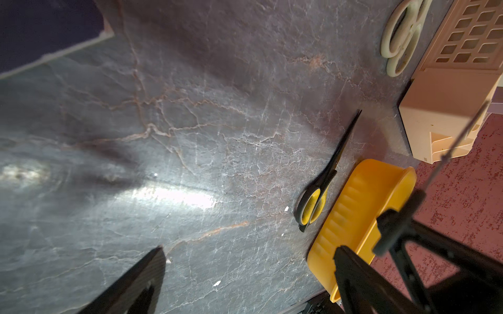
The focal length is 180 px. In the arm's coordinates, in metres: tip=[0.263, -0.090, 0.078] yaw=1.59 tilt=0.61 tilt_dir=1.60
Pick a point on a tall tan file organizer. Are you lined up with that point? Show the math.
Tall tan file organizer: at (449, 108)
Where the gripper would land if lowered vertically: (202, 189)
Error right in the image ~ 0.364 m
Error up in the image ~ 0.027 m
Image right, in the arm's axes = (cos(yaw), sin(yaw)) = (cos(1.59), sin(1.59)) = (-0.019, 1.000)
Image up, in the arm's axes = (-sin(yaw), cos(yaw)) = (-1.000, -0.019)
Move = error right * image right + error up * image up = 0.364 * (-0.019, 1.000) + 0.027 * (-1.000, -0.019) = (-0.034, 0.363) m
New position = tip + move = (0.263, -0.090) + (-0.034, 0.363) = (0.229, 0.273) m
Length of the move = sqrt((-0.034)**2 + 0.363**2) = 0.365 m
Lined up (within 0.02 m)? 0.365 >= 0.02, so no
